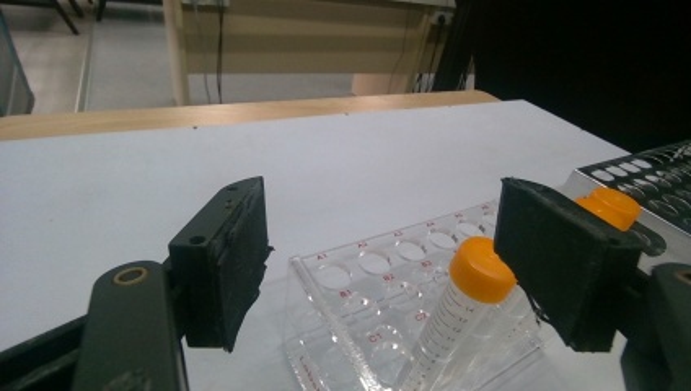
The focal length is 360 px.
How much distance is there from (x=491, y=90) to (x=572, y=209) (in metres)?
1.60

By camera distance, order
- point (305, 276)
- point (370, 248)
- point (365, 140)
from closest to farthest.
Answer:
point (305, 276) < point (370, 248) < point (365, 140)

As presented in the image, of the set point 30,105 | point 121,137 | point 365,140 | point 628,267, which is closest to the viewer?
point 628,267

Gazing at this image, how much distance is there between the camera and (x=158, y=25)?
3271mm

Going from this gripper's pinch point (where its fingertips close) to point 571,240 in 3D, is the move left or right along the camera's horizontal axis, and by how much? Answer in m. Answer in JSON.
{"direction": "right", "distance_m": 0.037}

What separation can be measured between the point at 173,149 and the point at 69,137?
99mm

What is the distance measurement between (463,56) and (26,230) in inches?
64.69

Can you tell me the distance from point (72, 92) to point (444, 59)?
1974 millimetres

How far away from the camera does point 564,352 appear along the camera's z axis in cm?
23.5

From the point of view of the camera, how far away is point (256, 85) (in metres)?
2.34

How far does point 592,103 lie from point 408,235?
122.7 cm

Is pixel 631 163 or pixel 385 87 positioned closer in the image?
pixel 631 163

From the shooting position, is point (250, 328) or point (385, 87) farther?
point (385, 87)

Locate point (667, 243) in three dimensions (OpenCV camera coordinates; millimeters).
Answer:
(229, 34, 250)

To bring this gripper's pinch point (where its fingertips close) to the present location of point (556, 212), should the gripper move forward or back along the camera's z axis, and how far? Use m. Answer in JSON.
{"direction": "back", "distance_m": 0.033}

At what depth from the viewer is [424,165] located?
41.3 centimetres

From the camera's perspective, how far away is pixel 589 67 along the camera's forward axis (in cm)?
111.3

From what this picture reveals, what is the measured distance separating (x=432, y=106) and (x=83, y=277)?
555 mm

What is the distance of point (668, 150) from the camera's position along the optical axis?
1.205 feet

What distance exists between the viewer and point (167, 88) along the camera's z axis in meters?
2.15

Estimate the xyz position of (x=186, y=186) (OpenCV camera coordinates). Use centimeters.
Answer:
(-14.1, -0.8, 31.3)

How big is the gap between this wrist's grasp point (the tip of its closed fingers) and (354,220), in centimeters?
20.1

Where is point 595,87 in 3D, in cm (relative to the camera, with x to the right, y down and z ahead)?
(78.8, -34.1, 110.4)

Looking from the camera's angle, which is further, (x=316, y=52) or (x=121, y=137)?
(x=316, y=52)

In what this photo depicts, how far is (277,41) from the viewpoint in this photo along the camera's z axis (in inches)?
60.53

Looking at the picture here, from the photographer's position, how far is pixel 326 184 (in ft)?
1.15

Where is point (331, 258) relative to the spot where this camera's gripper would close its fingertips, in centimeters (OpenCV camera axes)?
(-1.7, 2.9, 6.5)
